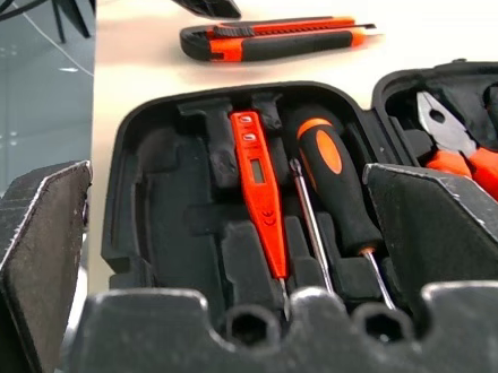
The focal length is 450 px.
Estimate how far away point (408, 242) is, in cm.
8.7
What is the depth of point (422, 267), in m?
0.08
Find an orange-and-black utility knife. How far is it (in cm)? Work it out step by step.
Location: (271, 40)
Opposite edges: (181, 45), (378, 33)
Span in pixels = √((378 − 181)² + (45 − 33)²) = 197 px
Physical span ≈ 14.9 cm
Depth = focal length × physical span / span in pixels = 450 × 14.9 / 197 = 34.0 cm
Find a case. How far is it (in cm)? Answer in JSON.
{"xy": [188, 350], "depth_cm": 4.6}
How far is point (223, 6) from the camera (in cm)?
32.1
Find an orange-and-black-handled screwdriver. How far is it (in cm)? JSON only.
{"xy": [329, 165], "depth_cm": 23.3}
